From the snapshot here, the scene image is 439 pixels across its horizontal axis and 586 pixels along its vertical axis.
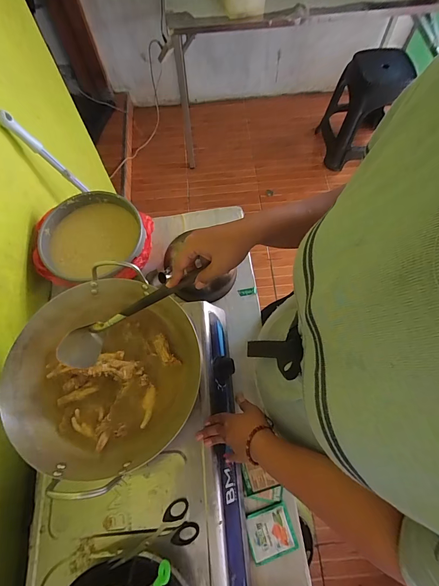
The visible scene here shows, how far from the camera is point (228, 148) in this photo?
1772 mm

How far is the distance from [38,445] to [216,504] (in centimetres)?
31.8

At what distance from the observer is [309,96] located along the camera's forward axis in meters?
1.840

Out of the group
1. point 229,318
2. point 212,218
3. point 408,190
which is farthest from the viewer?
point 212,218

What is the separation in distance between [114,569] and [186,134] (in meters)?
1.874

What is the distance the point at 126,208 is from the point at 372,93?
1.258 m

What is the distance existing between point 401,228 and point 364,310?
6.6 cm

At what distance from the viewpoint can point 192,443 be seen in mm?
598

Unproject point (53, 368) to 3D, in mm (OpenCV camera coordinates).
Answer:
(-314, 143, 599)

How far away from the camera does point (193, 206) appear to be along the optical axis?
66.32 inches

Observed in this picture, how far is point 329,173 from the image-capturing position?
168.1 cm

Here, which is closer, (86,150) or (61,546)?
(61,546)

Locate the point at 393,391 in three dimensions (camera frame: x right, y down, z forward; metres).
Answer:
(0.120, 0.068, 0.218)

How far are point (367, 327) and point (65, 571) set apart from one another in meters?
0.628

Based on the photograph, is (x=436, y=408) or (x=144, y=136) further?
(x=144, y=136)

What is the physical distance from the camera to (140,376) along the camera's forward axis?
1.892 ft

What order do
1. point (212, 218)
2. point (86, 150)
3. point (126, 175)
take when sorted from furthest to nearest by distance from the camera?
point (126, 175), point (86, 150), point (212, 218)

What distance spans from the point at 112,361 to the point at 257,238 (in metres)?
0.349

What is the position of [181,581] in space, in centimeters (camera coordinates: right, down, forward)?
(-6.2, 46.7, 51.3)

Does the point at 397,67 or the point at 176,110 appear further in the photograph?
the point at 176,110

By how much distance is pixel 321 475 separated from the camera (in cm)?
39.6

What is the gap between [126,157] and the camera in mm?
1713

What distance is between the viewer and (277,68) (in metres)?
1.710
